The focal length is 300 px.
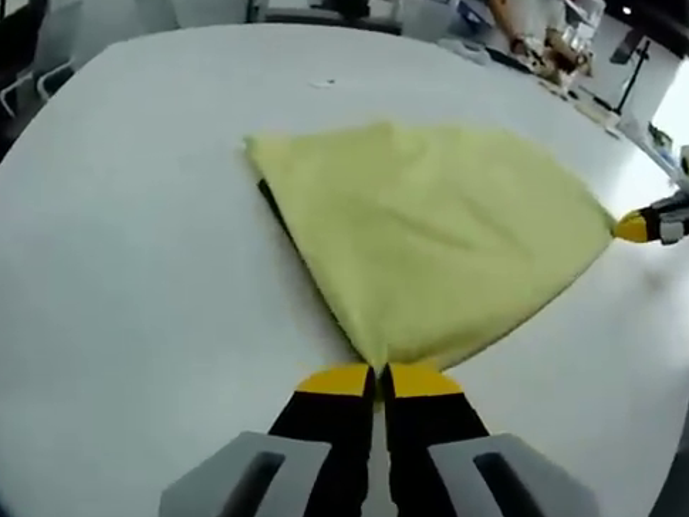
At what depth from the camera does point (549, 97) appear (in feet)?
2.735

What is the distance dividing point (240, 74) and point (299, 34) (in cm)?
38.7

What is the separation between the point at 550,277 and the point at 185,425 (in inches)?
9.83

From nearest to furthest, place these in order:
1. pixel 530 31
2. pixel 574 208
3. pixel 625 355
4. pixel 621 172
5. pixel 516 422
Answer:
pixel 516 422 < pixel 625 355 < pixel 574 208 < pixel 621 172 < pixel 530 31

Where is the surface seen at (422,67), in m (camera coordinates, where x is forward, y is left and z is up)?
(0.549, -0.163, 0.418)

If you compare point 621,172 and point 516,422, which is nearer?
point 516,422

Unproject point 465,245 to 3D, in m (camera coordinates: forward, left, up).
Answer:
(0.189, -0.080, 0.008)

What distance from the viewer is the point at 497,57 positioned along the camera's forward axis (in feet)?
3.711

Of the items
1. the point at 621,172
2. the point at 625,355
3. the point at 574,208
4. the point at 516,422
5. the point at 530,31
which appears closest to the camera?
the point at 516,422

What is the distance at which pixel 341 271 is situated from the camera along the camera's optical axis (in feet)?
0.515

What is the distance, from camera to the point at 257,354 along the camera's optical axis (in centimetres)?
13.4

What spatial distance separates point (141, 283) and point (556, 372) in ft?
0.820

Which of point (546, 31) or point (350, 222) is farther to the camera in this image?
point (546, 31)

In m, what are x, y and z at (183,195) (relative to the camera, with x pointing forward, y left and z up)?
(0.188, 0.115, 0.041)

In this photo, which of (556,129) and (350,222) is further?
(556,129)

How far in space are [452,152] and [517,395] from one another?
0.233 metres

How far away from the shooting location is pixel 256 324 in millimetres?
143

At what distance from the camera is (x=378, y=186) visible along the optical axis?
0.676 feet

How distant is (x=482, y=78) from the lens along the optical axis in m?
0.649

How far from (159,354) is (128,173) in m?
0.157

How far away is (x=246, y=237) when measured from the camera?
175 millimetres

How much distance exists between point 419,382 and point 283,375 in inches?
2.55

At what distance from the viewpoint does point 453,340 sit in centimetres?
14.5
